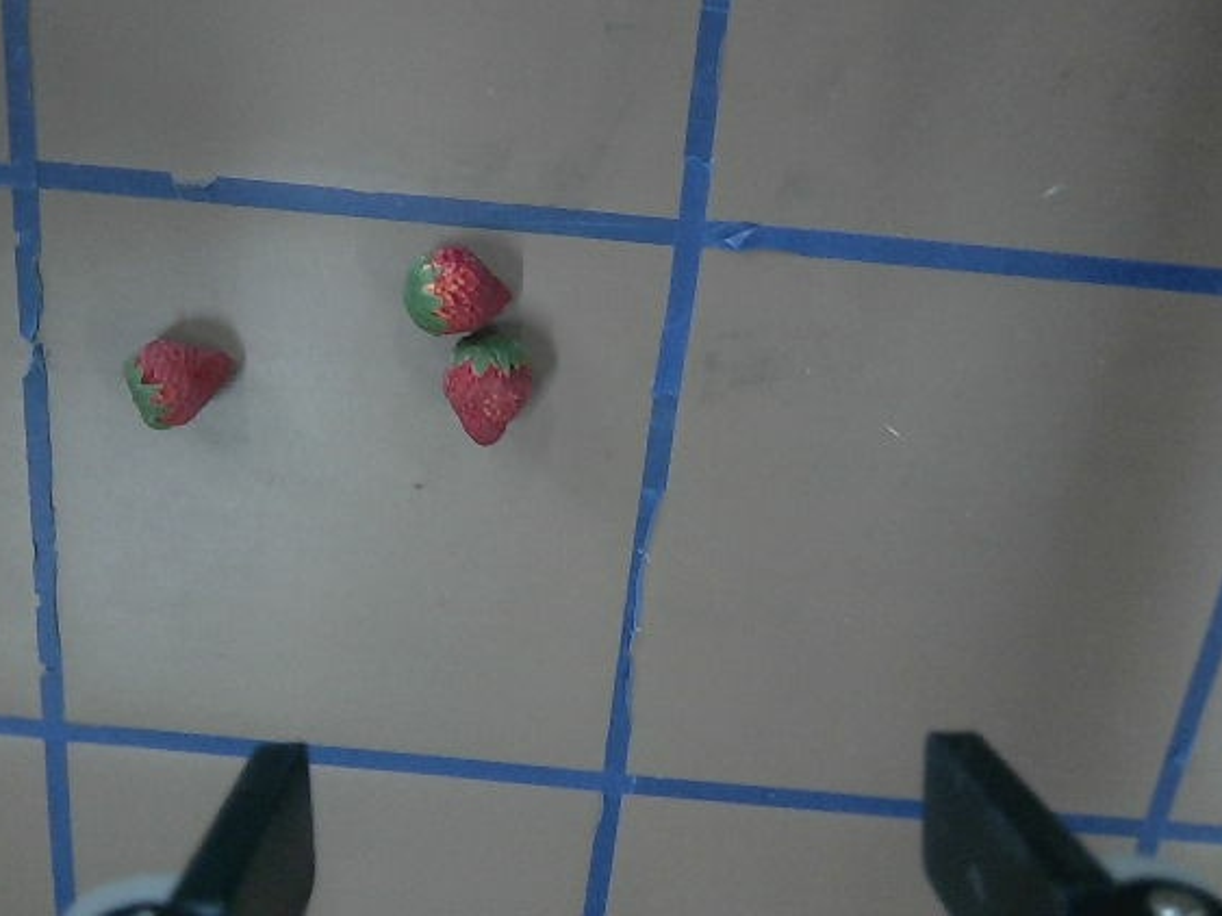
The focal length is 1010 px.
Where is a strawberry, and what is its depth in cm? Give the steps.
Pixel: (491, 374)
Edge pixels: (466, 337), (509, 422)
Apparent span = sqrt((509 - 466)**2 + (422 - 337)**2) = 95 px
True span ~ 3.4 cm
Distance = focal length * true span / apparent span = 1010 * 3.4 / 95 = 36.1 cm
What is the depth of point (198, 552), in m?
0.410
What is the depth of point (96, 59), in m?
0.354
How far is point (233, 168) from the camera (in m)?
0.364
